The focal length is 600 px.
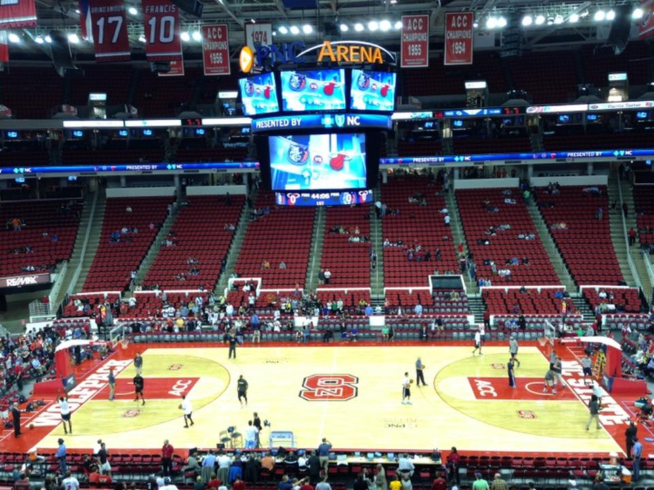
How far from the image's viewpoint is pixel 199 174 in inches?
1845

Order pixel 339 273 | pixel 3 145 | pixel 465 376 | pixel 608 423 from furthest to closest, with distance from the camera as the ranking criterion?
pixel 3 145, pixel 339 273, pixel 465 376, pixel 608 423

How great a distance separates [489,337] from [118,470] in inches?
766

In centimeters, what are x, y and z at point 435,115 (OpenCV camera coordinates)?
(723, -864, 3991)

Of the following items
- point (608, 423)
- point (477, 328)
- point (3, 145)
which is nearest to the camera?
point (608, 423)

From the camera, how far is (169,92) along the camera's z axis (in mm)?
47469

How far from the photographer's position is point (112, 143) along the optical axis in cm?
4616

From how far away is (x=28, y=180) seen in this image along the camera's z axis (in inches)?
1767

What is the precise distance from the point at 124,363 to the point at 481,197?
2659cm

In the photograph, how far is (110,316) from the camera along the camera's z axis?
108ft

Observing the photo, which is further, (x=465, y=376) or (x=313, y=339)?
(x=313, y=339)

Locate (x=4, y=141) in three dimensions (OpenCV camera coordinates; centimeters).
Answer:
(-2396, -772, 4453)

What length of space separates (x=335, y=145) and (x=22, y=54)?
36.1 meters

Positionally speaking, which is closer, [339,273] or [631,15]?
[631,15]

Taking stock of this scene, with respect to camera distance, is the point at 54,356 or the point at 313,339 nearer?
the point at 54,356

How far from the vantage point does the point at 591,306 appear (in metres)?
31.7

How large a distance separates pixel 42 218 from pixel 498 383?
109 feet

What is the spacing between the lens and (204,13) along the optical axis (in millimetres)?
34594

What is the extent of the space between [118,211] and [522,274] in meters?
28.0

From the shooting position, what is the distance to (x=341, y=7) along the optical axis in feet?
115

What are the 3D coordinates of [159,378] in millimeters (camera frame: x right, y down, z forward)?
(-7014, 5586, 25141)

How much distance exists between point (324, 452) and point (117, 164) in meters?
32.4

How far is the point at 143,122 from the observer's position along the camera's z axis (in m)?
40.6
